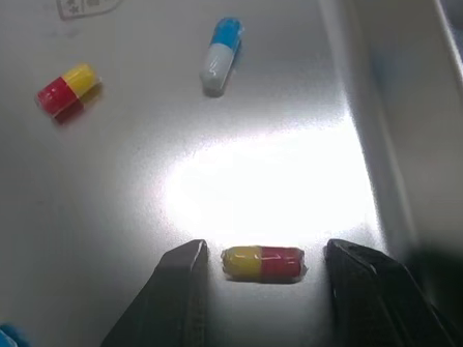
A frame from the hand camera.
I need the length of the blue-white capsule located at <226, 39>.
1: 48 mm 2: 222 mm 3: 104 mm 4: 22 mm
4
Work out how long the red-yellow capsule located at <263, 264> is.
21 mm
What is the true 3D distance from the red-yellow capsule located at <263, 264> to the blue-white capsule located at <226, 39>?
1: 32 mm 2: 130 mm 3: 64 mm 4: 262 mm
3
